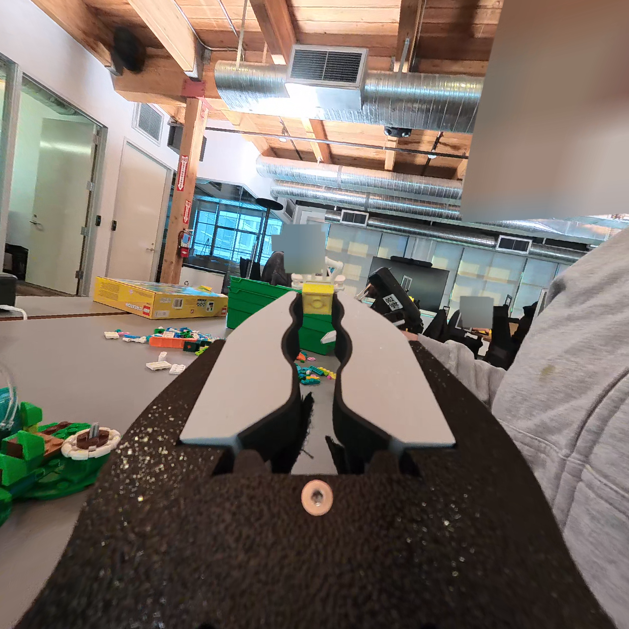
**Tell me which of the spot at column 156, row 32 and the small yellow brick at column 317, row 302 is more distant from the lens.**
the spot at column 156, row 32

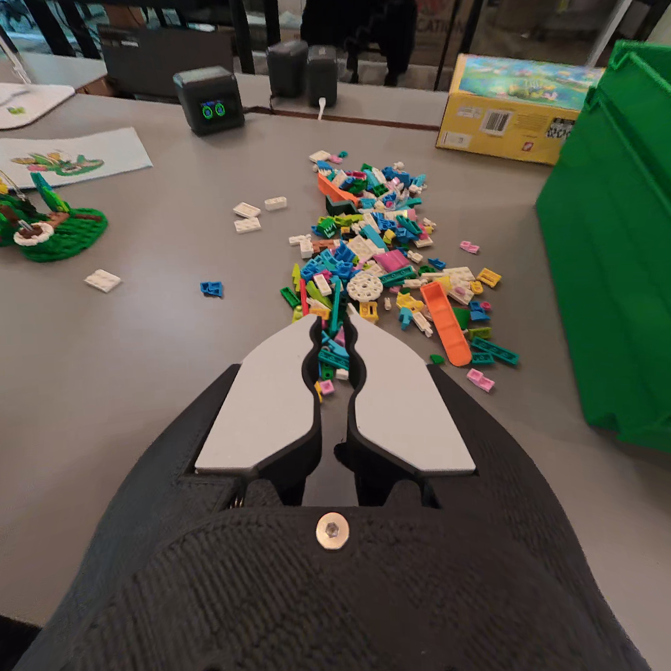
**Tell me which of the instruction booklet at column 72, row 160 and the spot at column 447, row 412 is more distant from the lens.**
the instruction booklet at column 72, row 160

